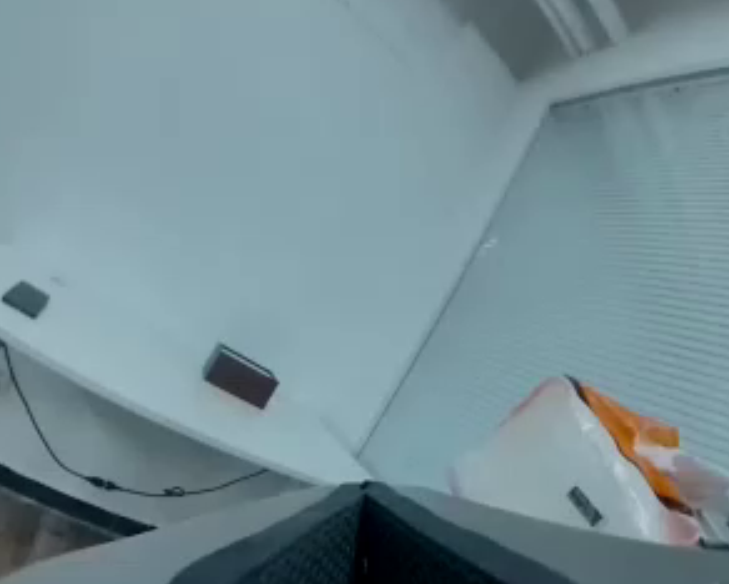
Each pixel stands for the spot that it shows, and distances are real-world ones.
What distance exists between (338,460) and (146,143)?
1097 mm

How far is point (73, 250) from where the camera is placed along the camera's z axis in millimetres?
959

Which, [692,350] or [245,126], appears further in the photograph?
[245,126]

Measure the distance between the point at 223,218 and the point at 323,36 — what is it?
0.741 meters

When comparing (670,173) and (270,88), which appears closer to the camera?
(670,173)

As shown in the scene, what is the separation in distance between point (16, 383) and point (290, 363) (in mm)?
905

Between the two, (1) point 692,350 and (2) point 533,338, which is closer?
(1) point 692,350

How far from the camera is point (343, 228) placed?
1.327m

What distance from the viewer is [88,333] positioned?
27.92 inches

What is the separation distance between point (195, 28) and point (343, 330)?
1.164m

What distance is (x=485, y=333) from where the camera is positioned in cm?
106.3

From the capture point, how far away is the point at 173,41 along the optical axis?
980mm

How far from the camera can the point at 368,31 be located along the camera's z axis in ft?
4.091

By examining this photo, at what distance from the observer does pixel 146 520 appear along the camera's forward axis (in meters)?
1.083

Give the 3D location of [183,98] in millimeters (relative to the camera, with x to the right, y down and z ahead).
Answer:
(-560, -612, 1030)

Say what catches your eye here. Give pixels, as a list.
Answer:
- packet (592,442)

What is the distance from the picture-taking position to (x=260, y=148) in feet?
3.819

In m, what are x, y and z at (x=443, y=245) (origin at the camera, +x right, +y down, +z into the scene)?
(0.296, -0.174, 1.397)
